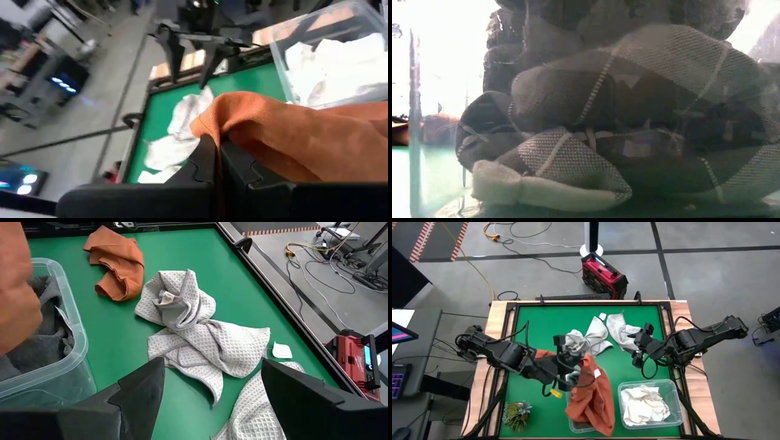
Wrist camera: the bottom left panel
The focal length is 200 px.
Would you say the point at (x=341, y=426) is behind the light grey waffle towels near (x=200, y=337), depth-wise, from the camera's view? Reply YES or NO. NO.
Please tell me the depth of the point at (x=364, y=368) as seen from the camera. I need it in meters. 1.020
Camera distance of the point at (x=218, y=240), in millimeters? 678
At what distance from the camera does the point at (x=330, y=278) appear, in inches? 89.5
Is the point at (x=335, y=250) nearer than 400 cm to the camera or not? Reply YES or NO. YES.
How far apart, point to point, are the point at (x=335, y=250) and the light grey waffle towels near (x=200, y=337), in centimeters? 304.2
